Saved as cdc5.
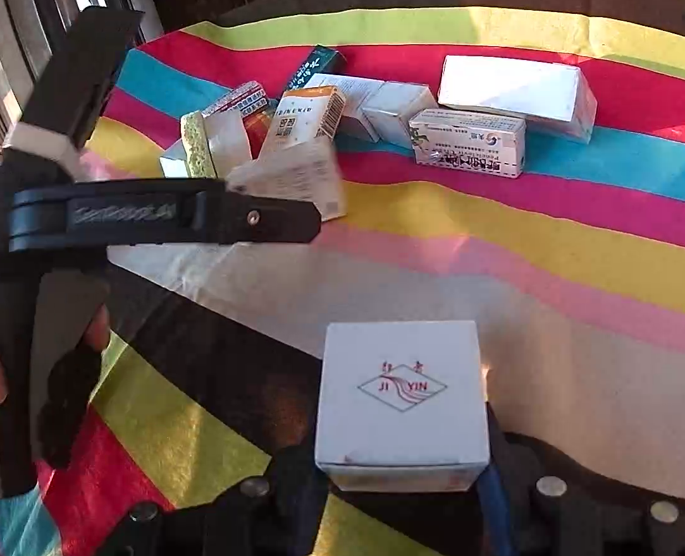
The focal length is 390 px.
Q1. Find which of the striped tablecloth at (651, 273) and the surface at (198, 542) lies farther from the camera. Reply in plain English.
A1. Checking the striped tablecloth at (651, 273) against the surface at (198, 542), the farther from the camera turns out to be the striped tablecloth at (651, 273).

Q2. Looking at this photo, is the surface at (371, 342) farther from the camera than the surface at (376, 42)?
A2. No

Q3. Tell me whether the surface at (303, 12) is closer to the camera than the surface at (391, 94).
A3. No

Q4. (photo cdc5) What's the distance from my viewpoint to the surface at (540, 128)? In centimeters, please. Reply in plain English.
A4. From the look of it, the surface at (540, 128) is 24.1 centimetres from the camera.

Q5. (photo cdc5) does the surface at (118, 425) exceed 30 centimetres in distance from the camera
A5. No

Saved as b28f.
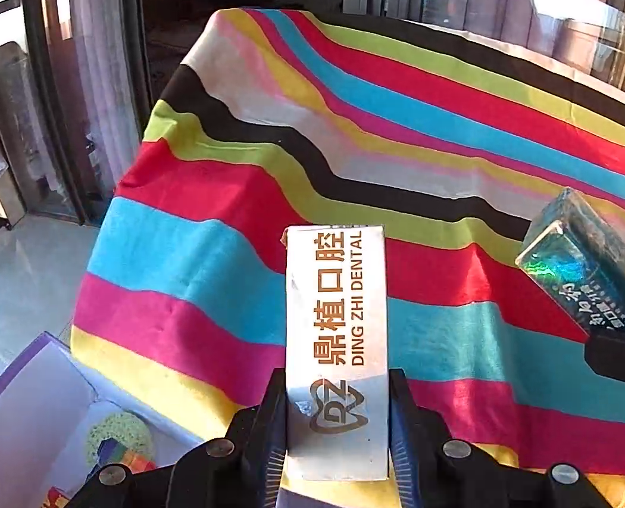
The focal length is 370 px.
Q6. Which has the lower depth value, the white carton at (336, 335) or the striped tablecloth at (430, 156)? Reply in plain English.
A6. Between the striped tablecloth at (430, 156) and the white carton at (336, 335), the nearer to the camera turns out to be the white carton.

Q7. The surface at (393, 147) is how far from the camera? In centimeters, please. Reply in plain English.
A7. The depth of the surface at (393, 147) is 43.3 centimetres.

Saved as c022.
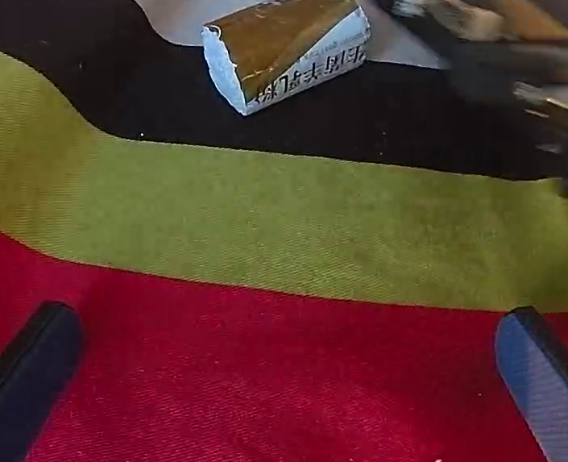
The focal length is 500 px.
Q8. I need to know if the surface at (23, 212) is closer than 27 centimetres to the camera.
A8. Yes

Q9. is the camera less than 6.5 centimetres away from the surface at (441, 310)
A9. No

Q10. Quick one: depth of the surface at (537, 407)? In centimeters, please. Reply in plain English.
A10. The depth of the surface at (537, 407) is 9.5 centimetres.

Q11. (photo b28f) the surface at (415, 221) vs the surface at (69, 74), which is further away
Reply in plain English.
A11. Between the surface at (415, 221) and the surface at (69, 74), the more distant from the lens is the surface at (69, 74).

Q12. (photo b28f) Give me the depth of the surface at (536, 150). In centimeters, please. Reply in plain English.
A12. From the look of it, the surface at (536, 150) is 44.4 centimetres from the camera.

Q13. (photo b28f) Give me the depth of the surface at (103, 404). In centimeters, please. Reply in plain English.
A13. The z-distance from the camera to the surface at (103, 404) is 30.6 centimetres.

